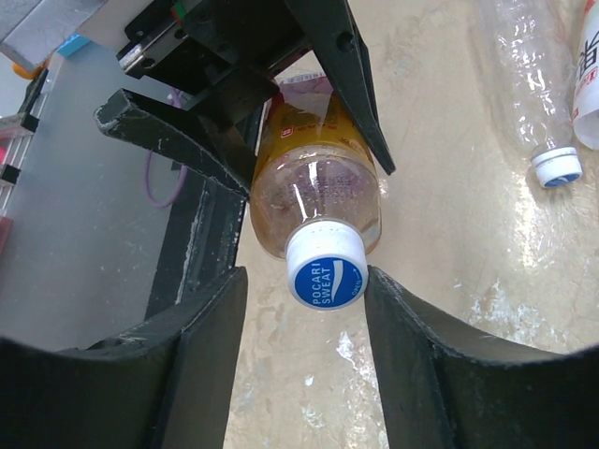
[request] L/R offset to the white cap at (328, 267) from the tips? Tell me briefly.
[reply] Looks like 0.009 meters to the right.
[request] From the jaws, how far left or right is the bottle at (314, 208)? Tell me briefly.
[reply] Approximately 0.005 meters to the right.
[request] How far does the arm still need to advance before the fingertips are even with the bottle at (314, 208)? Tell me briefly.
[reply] Around 0.020 meters forward.
